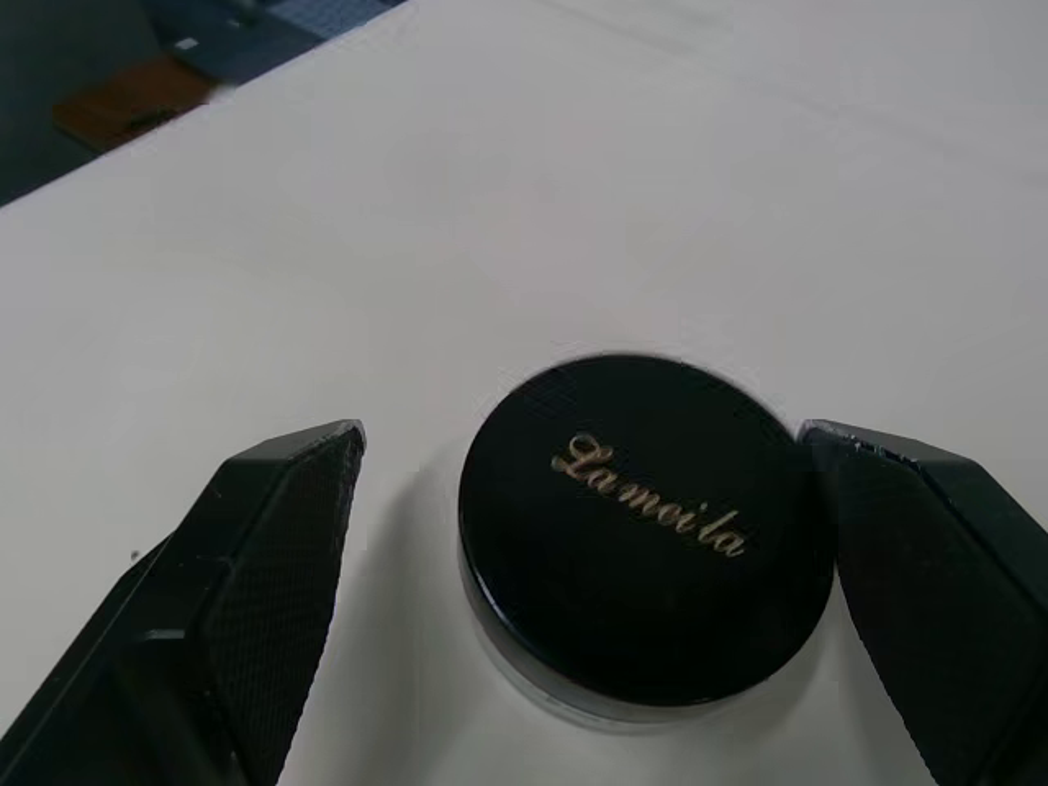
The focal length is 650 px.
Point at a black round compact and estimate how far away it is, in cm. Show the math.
Pixel: (645, 531)
Edge pixels: (589, 358), (692, 707)
Apparent span = √((692 - 589)² + (707 - 358)²) = 364 px
Physical span ≈ 4.7 cm
Depth = focal length · physical span / apparent span = 650 · 4.7 / 364 = 8.4 cm
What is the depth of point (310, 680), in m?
0.078
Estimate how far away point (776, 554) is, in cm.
8.3
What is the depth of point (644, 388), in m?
0.093
